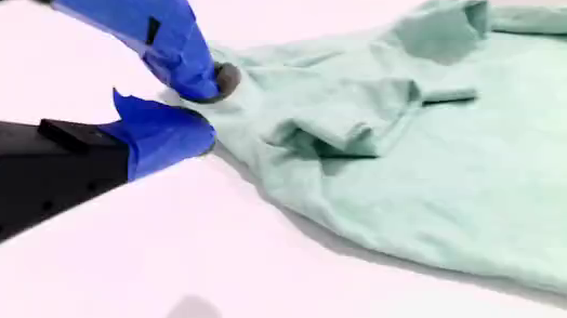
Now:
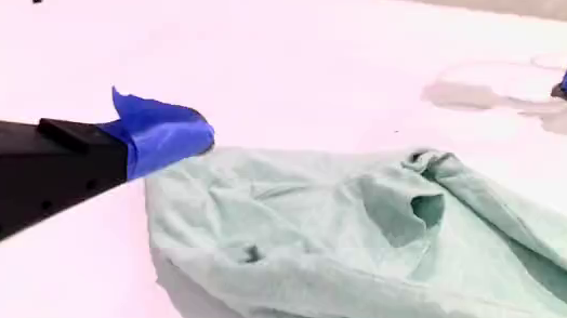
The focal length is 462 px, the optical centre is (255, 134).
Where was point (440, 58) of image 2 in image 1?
out of view
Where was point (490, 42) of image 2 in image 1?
out of view
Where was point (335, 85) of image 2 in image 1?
[374, 20]
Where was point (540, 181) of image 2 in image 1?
out of view
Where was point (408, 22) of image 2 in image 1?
out of view
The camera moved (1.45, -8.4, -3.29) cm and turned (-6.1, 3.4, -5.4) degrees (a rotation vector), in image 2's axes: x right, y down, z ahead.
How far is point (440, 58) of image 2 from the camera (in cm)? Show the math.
Same point in image 1: out of view, so can't triangulate
Depth ≈ 41.6 cm
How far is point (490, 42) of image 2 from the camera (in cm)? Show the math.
Same point in image 1: out of view, so can't triangulate
Depth ≈ 43.4 cm
